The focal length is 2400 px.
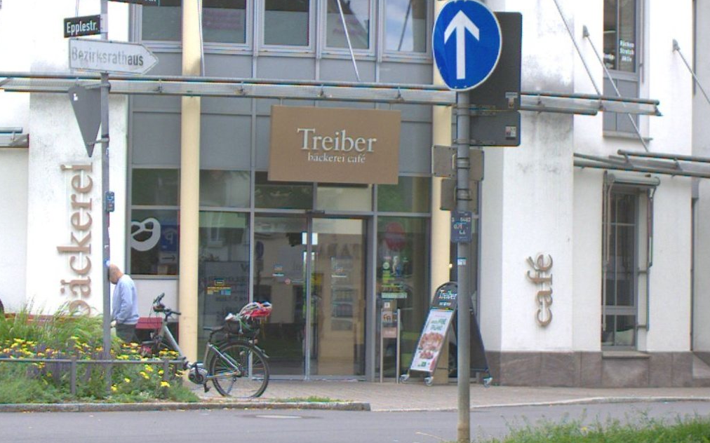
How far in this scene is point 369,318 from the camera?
3502cm

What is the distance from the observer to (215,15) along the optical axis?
32260 millimetres

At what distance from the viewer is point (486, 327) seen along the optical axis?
33.0 meters

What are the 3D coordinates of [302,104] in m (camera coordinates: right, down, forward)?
(-0.70, -1.57, 32.31)

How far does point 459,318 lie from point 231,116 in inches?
163

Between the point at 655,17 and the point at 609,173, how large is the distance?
9.11ft

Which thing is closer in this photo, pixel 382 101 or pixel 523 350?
pixel 382 101

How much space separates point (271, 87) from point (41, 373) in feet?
26.7

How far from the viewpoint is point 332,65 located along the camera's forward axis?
33.0m

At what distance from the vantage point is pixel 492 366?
33.1 metres

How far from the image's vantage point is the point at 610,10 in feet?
115

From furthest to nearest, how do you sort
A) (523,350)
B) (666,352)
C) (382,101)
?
(666,352)
(523,350)
(382,101)

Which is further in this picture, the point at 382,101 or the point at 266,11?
the point at 266,11

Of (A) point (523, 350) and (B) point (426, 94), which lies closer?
(B) point (426, 94)

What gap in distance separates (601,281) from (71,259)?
7.96 meters

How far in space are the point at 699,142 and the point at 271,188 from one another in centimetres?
760

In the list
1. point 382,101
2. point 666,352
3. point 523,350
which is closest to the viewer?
point 382,101

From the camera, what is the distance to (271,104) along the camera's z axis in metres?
32.7

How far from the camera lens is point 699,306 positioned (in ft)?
120

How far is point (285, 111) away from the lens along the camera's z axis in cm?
3280

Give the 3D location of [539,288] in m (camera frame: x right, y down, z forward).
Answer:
(2.57, 0.93, 33.79)

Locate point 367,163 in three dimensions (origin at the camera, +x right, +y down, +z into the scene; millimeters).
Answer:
(171, -776, 32494)

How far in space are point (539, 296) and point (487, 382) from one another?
1.40 meters
